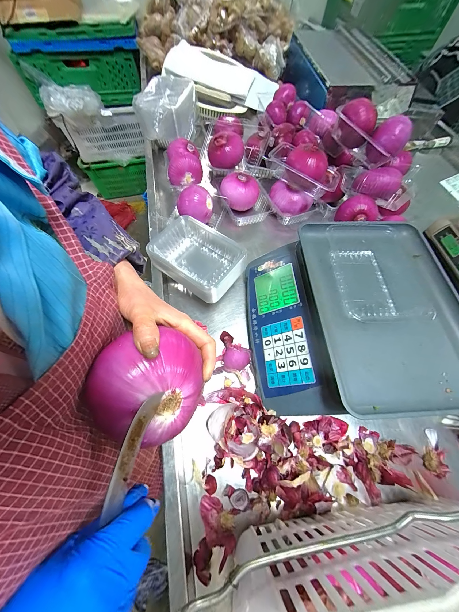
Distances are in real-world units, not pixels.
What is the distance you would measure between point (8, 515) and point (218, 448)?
26.7cm

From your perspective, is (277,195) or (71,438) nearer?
(71,438)

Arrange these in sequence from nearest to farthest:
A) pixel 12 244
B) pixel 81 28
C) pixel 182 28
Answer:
pixel 12 244 < pixel 182 28 < pixel 81 28

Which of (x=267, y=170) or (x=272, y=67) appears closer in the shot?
(x=267, y=170)

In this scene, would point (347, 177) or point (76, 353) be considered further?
point (347, 177)

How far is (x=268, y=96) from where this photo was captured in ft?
2.12

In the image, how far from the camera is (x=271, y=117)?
2.085 ft

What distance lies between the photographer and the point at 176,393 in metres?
0.19

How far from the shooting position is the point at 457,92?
3.739ft

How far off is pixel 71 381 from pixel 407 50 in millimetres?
2369

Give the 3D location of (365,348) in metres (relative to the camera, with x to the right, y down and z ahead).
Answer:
(0.205, 0.065, 0.322)

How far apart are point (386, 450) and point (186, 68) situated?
1.27 m

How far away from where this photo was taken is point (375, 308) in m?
0.35

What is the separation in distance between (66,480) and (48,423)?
4.1cm

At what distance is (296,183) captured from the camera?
21.08 inches

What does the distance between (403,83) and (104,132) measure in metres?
1.45

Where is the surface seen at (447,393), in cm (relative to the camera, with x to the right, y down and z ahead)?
(30.2, 12.1, 29.6)

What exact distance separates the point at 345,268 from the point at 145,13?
1.62 metres

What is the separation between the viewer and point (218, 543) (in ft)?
0.97

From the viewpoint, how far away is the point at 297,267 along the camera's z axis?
41.0cm

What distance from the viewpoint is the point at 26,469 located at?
123mm

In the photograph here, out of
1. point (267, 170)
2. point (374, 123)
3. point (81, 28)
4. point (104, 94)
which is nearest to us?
point (374, 123)

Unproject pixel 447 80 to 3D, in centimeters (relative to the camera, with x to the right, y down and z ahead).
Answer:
(120.5, -125.1, 118.2)
